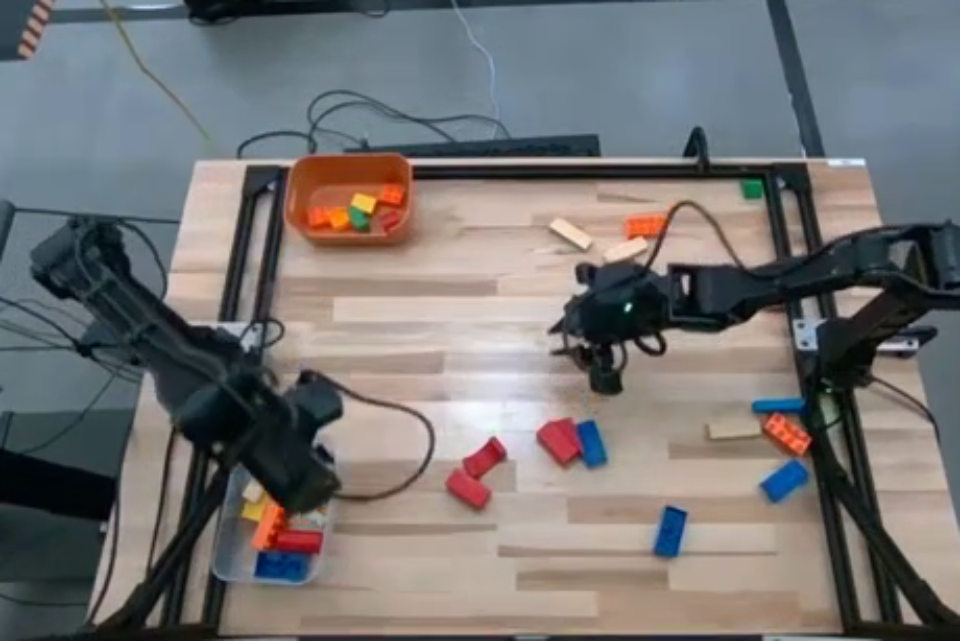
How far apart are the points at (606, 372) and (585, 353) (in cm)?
4.6
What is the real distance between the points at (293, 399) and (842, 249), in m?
0.62
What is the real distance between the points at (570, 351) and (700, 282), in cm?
21.3
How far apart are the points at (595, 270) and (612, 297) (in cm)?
13.8
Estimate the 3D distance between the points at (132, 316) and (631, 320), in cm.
56.0
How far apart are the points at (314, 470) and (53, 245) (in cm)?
36.4
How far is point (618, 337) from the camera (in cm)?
87.5
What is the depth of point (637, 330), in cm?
85.8
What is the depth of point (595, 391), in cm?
86.1
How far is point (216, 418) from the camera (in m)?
0.61
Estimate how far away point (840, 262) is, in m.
0.70
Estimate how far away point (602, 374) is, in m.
0.86
